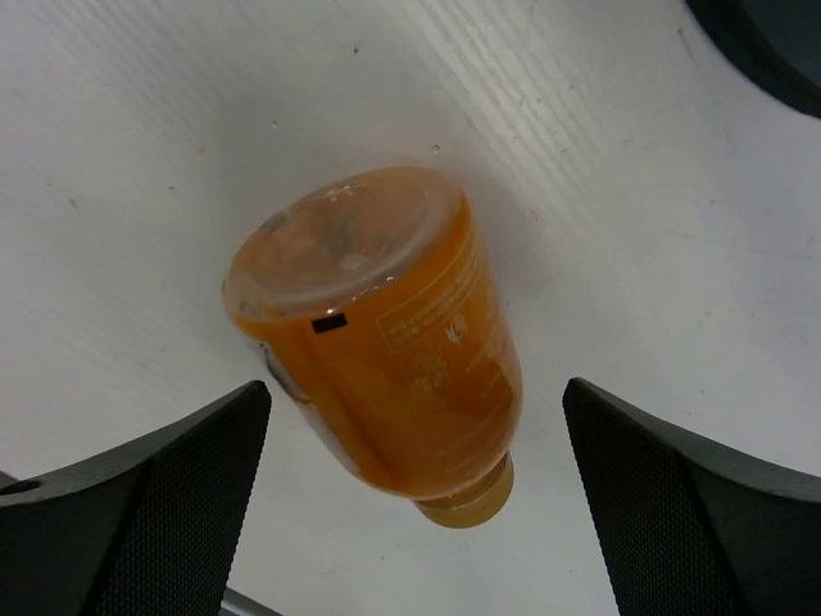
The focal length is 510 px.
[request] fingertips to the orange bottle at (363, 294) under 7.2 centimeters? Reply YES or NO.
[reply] YES
